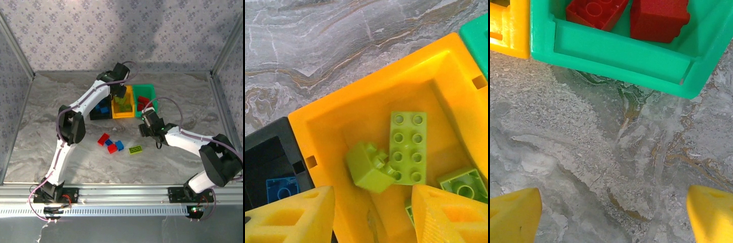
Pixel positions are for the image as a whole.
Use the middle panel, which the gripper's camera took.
The blue lego at (282, 188), relative to the gripper: left side or right side? left
Would the small yellow-green lego at (369, 166) remain out ahead of the end effector after it moves 3 cm forward? True or false? true
If we only count the gripper's forward direction, how far is the flat yellow-green lego at (408, 146) from the fingertips, in cm? around 7.9 cm
Is the gripper lined up with the flat yellow-green lego at (408, 146) to within 2 cm? True or false? false
How much reach is still needed along the approach axis to get level with the blue lego at (282, 188), in cm? around 7.0 cm
